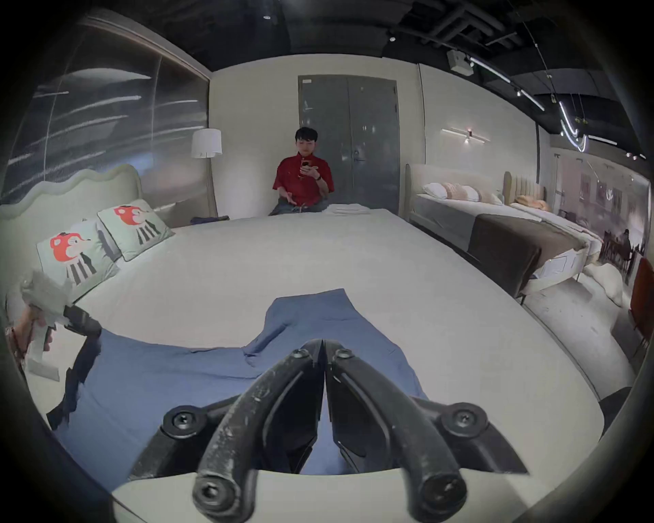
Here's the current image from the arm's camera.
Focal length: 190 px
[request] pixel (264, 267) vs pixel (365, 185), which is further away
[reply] Pixel (365, 185)
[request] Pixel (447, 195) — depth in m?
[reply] 2.11 metres
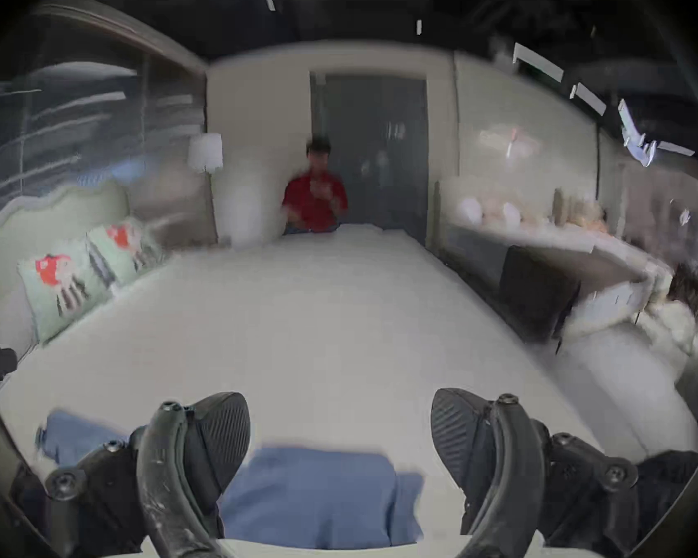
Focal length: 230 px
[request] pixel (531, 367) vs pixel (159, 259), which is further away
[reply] Pixel (159, 259)
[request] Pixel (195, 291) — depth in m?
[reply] 0.73 metres
